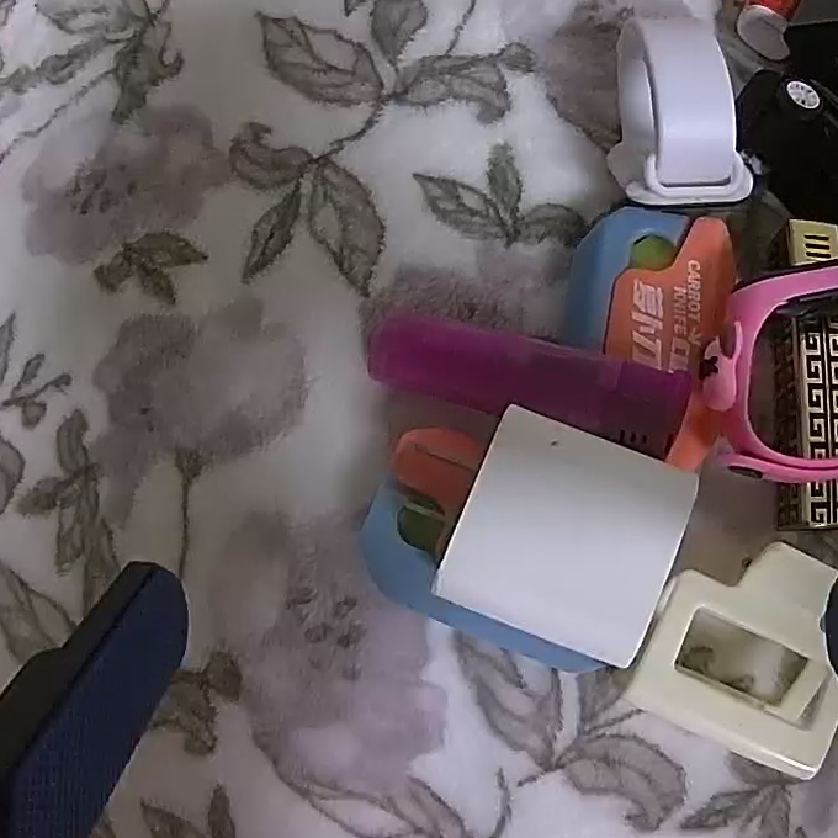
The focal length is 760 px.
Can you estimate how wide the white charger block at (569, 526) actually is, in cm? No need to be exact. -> Roughly 4 centimeters
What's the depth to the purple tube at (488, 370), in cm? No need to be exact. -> Roughly 18 centimeters
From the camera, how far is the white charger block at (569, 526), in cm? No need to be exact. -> Roughly 14 centimeters
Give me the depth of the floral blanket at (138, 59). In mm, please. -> Roughly 230 millimeters
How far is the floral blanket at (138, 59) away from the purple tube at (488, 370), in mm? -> Roughly 172 millimeters
